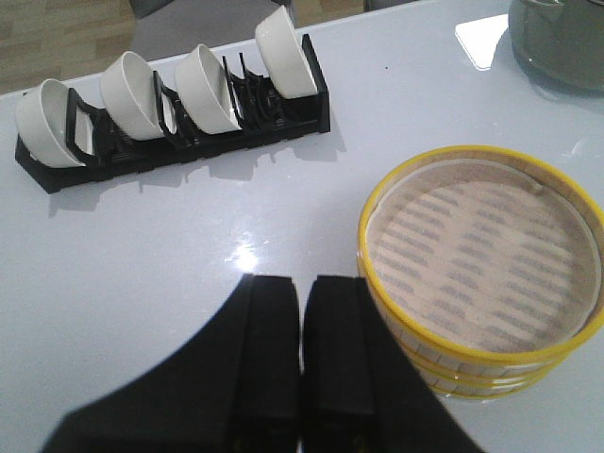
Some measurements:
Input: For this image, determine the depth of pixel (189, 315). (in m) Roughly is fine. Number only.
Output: 0.53
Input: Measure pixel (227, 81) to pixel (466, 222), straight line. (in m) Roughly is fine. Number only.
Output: 0.37
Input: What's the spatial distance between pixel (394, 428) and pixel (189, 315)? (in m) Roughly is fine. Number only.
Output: 0.49
